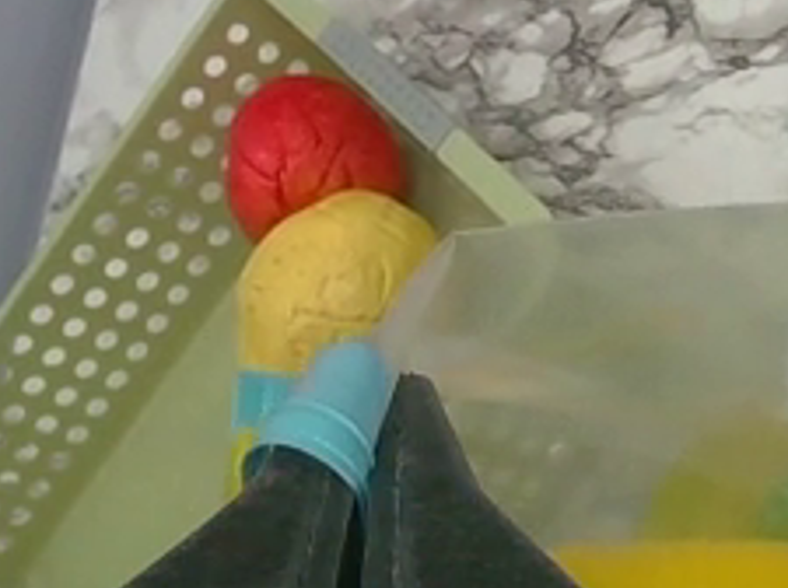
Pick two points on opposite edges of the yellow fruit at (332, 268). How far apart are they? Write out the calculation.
Actual size ≈ 7.3 cm
Edge pixels: (242, 359), (398, 203)
Size in the image = √((398 - 242)² + (359 - 203)²) = 221 px
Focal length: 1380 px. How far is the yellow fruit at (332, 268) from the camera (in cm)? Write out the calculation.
Distance = focal length × actual size / size in the image = 1380 × 7.3 / 221 = 45.6 cm
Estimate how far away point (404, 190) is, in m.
0.51
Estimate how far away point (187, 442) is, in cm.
55.8
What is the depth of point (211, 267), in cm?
56.2
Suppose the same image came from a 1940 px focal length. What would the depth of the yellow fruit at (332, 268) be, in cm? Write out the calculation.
Distance = focal length × actual size / size in the image = 1940 × 7.3 / 221 = 64.1 cm
